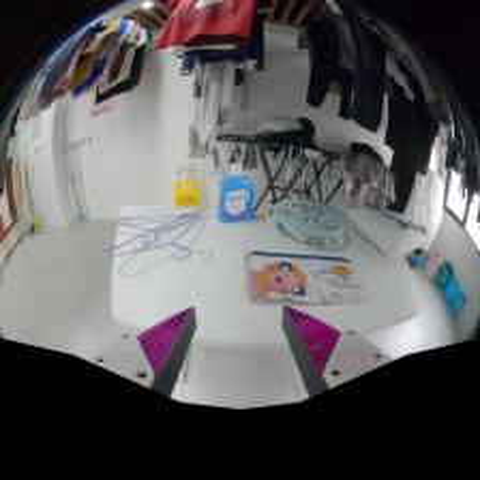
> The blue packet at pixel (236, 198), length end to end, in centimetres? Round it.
around 22 centimetres
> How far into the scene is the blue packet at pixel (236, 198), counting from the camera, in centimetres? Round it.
around 71 centimetres
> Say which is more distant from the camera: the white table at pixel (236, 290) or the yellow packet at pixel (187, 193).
the yellow packet
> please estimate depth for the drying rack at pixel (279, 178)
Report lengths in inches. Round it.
around 69 inches
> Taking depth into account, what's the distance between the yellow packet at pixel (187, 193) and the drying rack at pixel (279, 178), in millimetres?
around 890 millimetres
